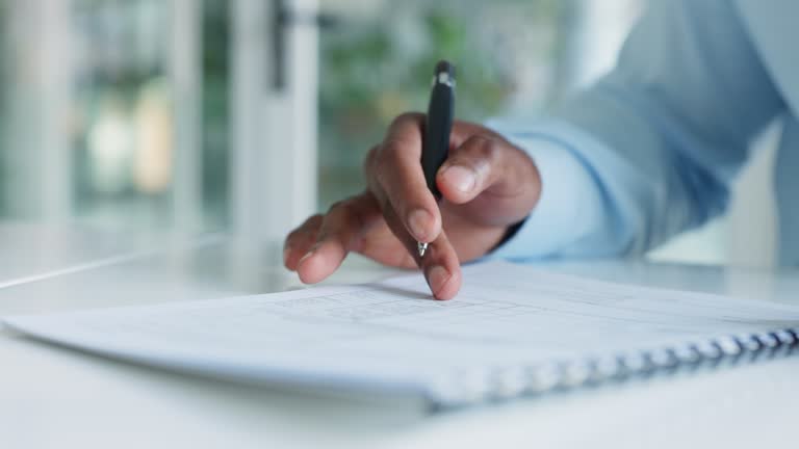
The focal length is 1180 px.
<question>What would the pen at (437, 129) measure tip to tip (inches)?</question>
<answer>approx. 5.1 inches</answer>
